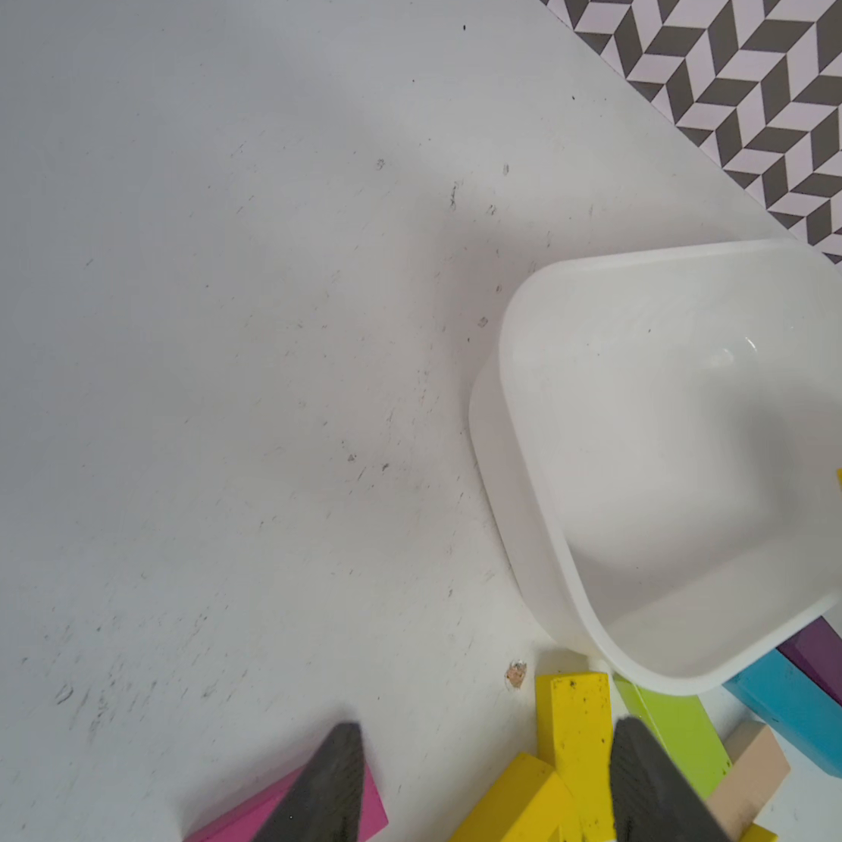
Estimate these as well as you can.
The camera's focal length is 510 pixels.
1. After a vertical flip of this frame, where would the pink block @ (214, 834) appear: right or left?
left
2. Camera's view: is leftward or rightward the way to push the scuffed yellow block @ (507, 828) so it ends up touching the pink block @ (214, 834)?
leftward
